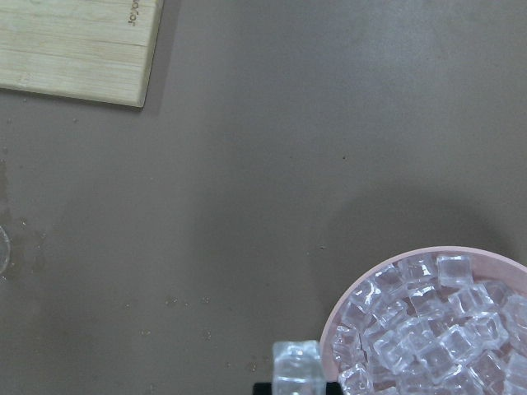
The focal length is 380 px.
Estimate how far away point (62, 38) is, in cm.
43.3
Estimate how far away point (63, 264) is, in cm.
43.6
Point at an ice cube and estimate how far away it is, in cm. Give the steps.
Position in the image: (459, 341)
Edges: (448, 330), (473, 358)
Size in the image = √((473 − 448)² + (358 − 330)²) = 38 px
True size ≈ 2.9 cm
Depth = focal length × true size / size in the image = 380 × 2.9 / 38 = 29.0 cm
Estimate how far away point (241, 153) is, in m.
0.41
